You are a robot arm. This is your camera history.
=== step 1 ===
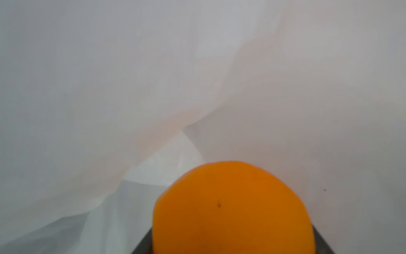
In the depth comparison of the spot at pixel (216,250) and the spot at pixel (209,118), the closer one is the spot at pixel (216,250).
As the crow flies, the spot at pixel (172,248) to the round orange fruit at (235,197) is 3 cm.
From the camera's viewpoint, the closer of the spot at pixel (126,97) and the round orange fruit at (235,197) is the round orange fruit at (235,197).
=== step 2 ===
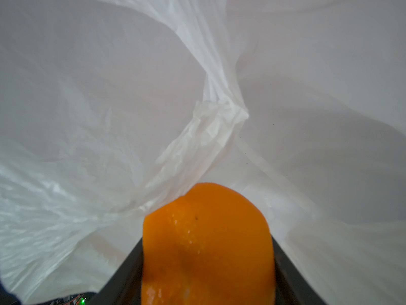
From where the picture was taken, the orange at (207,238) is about 7 cm away.
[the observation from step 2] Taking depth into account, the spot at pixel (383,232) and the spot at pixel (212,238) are 18 cm apart.
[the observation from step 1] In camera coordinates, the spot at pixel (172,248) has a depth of 8 cm.
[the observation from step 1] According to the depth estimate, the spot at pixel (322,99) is 13 cm from the camera.
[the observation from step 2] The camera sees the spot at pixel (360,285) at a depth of 15 cm.
